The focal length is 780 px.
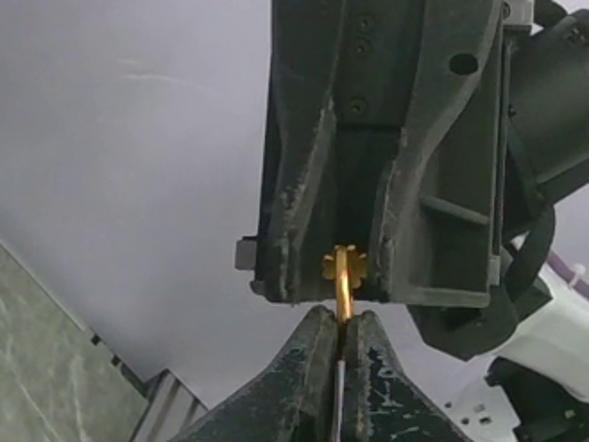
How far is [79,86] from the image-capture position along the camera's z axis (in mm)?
754

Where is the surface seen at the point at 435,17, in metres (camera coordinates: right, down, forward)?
(0.039, -0.055, 0.207)

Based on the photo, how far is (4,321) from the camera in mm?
687

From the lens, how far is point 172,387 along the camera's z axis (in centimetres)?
82.9

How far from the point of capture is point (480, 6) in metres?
0.206

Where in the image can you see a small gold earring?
[341, 278]

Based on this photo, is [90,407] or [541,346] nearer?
[541,346]

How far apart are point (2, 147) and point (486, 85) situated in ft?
2.157

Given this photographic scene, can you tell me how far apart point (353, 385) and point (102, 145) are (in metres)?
0.701

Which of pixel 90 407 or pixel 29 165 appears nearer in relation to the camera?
pixel 90 407

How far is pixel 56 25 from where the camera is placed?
2.422 feet

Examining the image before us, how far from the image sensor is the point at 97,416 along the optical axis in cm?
70.9

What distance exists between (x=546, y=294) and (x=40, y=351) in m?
0.479

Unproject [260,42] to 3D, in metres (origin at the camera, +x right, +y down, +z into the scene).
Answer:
(-0.029, -0.165, 0.722)

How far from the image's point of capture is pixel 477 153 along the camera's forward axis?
0.698ft

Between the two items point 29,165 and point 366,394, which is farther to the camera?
point 29,165

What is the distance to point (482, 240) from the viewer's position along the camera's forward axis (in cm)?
20.9

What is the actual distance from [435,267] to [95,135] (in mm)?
613
